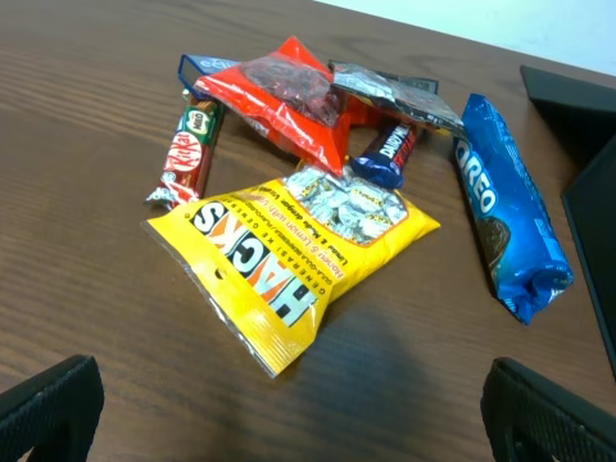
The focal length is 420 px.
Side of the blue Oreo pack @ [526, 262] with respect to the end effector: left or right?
right
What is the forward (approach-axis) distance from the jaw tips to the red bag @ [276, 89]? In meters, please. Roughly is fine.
0.23 meters
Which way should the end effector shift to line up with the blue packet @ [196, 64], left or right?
left
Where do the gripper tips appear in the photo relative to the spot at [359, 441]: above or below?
above
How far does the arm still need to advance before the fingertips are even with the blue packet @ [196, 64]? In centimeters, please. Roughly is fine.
27 centimeters
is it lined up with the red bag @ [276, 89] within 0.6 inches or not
no
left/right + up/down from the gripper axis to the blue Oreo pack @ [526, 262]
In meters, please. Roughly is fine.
0.14 meters right, 0.05 meters down
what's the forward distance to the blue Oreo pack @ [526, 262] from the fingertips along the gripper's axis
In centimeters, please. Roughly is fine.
14 centimeters
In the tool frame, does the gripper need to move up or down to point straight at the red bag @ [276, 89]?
up
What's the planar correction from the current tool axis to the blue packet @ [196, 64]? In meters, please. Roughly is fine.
0.07 meters left, 0.05 meters up
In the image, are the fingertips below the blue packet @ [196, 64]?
yes
